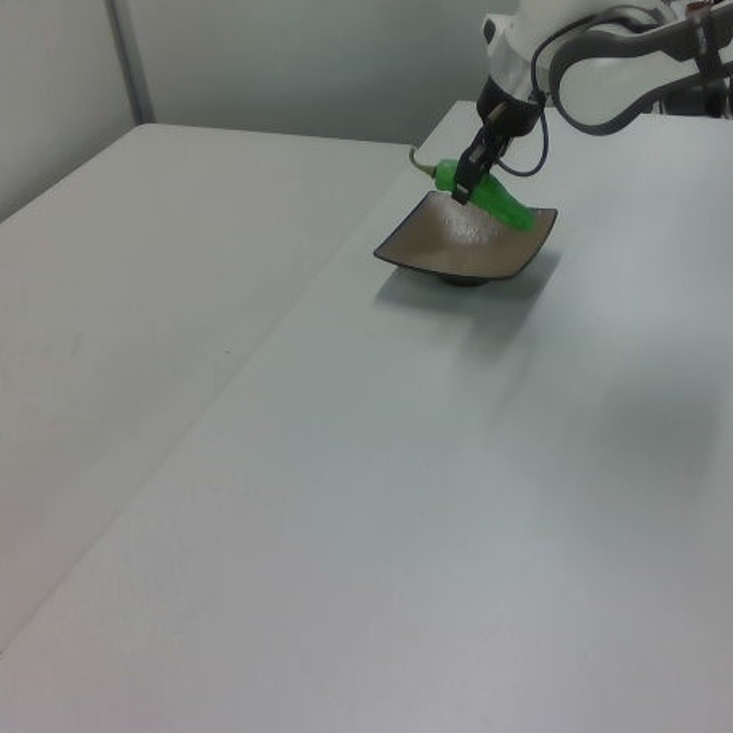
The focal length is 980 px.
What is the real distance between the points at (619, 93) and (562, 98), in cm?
5.9
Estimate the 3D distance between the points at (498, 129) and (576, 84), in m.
0.193
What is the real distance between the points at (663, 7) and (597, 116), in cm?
15.6
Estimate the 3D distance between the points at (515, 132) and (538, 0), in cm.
16.4
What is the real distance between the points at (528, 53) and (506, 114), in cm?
8.4
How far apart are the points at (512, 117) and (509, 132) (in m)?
0.020
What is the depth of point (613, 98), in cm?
94.7
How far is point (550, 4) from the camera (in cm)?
100.7
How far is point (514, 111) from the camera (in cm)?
111.4
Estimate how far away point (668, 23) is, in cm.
100.6
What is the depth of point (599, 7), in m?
1.008
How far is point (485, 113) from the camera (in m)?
1.137
